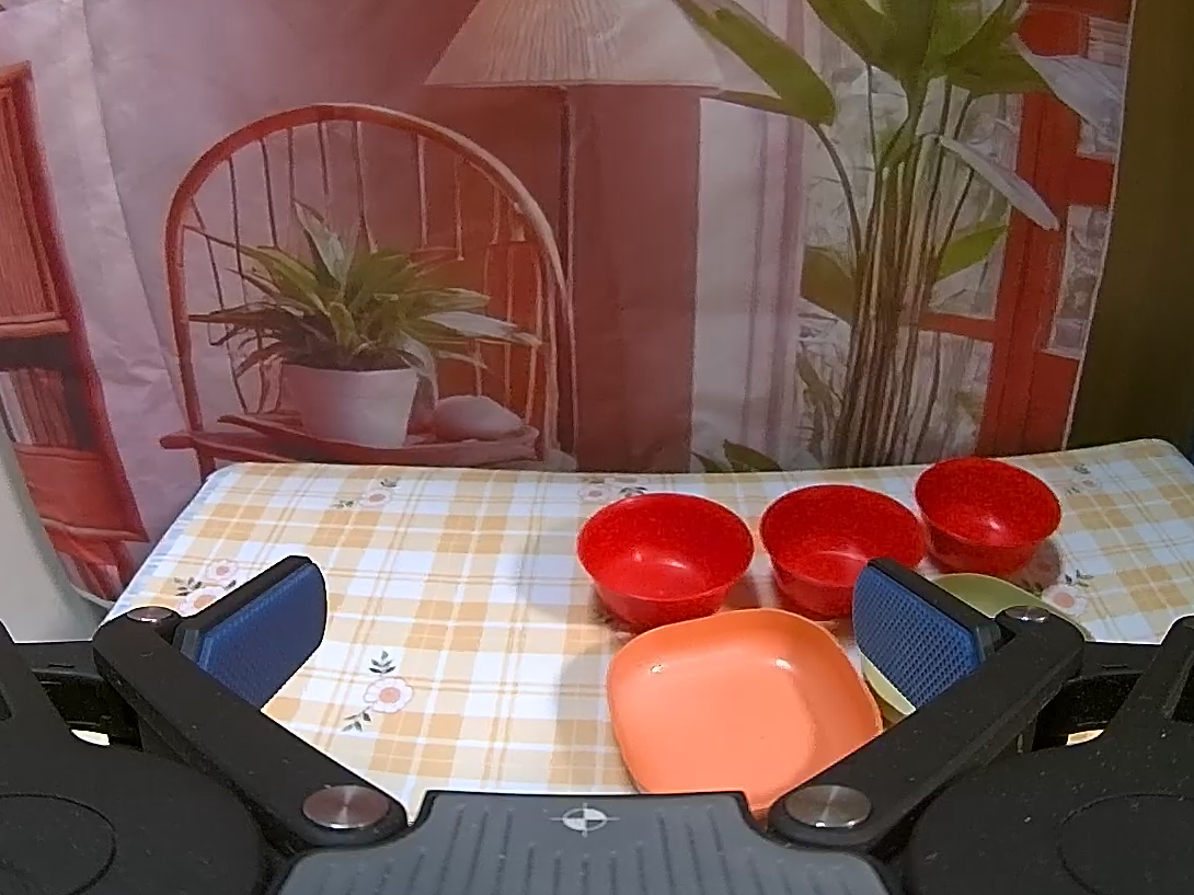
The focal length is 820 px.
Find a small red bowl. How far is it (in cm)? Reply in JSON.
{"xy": [666, 558], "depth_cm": 53.5}
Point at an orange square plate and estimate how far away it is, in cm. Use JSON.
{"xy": [739, 701], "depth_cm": 42.6}
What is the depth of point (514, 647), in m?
0.48
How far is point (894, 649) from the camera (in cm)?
11.4
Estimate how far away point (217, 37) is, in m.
0.60
